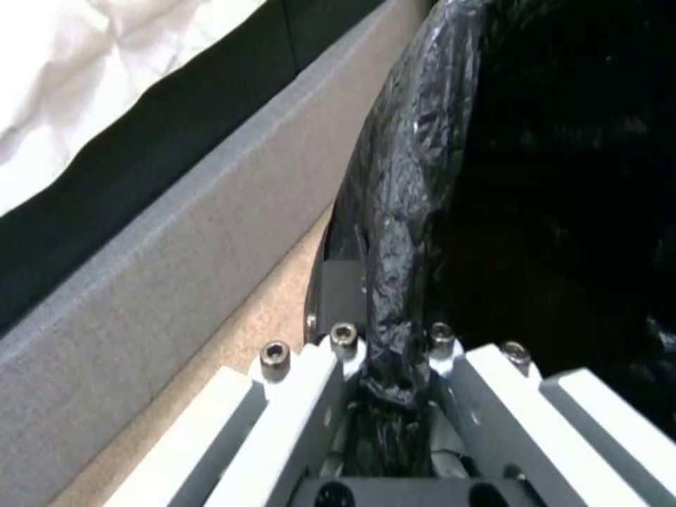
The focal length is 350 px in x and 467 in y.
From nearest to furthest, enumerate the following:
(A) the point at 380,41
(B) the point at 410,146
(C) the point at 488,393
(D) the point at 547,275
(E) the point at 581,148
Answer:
(C) the point at 488,393 → (B) the point at 410,146 → (E) the point at 581,148 → (D) the point at 547,275 → (A) the point at 380,41

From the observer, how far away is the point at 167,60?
0.35 metres

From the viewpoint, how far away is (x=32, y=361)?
0.34 m

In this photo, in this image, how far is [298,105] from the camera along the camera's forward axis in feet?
1.72

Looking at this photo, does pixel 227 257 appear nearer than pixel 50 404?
No

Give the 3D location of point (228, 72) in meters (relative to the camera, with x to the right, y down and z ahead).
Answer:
(-0.141, -0.174, 0.441)

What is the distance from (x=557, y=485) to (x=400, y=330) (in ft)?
0.14

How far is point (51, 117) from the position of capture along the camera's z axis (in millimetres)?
281

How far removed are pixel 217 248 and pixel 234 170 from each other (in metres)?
0.08

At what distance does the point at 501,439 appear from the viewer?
7.5 cm

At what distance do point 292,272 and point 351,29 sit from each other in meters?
0.36

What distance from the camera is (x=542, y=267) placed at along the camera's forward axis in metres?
0.25

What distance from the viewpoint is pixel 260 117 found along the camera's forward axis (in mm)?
497

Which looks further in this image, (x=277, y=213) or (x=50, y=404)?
(x=277, y=213)

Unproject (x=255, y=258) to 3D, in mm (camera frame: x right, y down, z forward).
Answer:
(-126, 7, 528)

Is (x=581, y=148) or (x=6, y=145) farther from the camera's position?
(x=6, y=145)

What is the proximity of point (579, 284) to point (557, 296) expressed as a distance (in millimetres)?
16

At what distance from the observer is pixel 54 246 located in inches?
13.15

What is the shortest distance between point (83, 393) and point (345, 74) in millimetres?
518

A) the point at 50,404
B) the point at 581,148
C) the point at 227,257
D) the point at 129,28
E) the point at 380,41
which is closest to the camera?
the point at 581,148

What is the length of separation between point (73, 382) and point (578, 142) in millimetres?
494

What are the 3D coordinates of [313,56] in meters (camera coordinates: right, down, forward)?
(-0.040, -0.246, 0.572)

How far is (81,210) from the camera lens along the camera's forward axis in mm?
344
